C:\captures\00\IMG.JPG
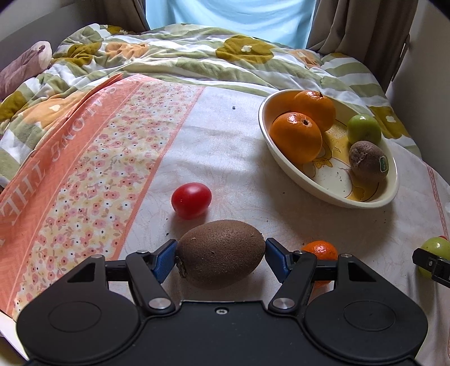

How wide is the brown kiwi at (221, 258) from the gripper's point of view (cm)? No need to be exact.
Roughly 6 cm
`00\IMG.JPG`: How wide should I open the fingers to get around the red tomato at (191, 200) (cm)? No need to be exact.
Roughly 3 cm
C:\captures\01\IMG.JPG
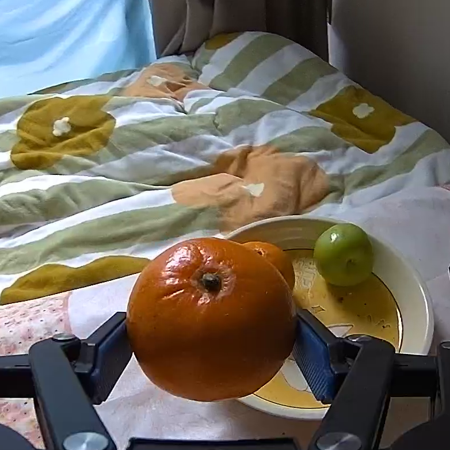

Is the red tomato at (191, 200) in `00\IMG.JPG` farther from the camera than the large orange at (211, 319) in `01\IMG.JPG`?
Yep
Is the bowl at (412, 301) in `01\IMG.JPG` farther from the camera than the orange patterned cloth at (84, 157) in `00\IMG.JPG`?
Yep
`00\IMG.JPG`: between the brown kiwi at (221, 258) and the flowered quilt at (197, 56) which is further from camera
The flowered quilt
